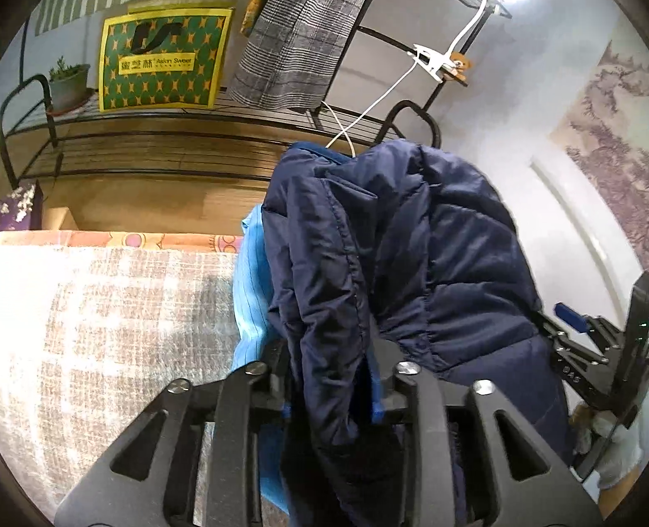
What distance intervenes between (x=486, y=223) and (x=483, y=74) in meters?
1.247

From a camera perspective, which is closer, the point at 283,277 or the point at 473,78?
the point at 283,277

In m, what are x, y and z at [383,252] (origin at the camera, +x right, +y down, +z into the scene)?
(0.032, -0.006, 0.138)

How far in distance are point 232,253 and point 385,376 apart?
0.616 ft

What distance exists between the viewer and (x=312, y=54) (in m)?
0.370

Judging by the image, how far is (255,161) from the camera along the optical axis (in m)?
0.839

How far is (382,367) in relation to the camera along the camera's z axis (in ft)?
0.261

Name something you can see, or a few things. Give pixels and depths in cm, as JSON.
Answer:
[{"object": "navy puffer jacket", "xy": [393, 251], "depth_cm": 13.9}]

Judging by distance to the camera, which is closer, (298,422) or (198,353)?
(298,422)

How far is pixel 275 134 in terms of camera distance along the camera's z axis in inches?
36.53

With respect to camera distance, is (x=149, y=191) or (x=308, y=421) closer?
(x=308, y=421)

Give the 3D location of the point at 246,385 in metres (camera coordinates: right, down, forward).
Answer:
(-0.023, 0.036, 0.068)

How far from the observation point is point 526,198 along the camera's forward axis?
71.7cm

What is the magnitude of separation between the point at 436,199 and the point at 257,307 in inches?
5.04

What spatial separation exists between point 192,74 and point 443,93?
1.130m

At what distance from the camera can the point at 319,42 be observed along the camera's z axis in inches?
13.81

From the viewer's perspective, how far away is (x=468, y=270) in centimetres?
15.0

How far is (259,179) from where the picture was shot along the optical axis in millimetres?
790
